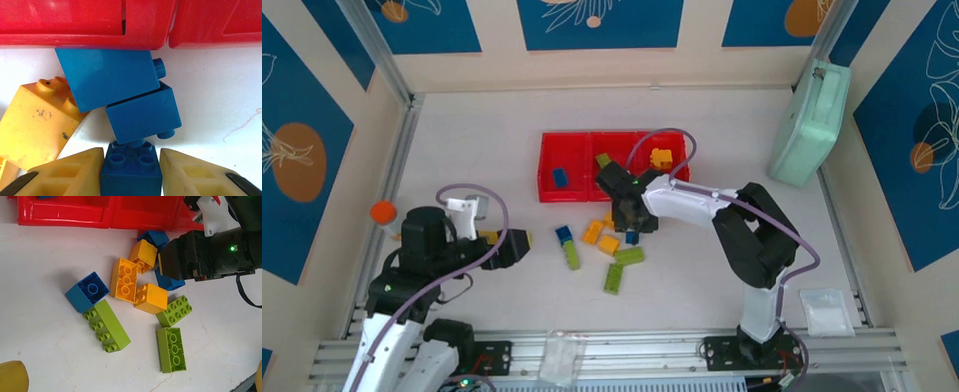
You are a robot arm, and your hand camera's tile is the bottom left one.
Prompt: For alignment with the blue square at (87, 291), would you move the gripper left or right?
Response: Left

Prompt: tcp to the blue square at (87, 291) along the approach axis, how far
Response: 0.168 metres

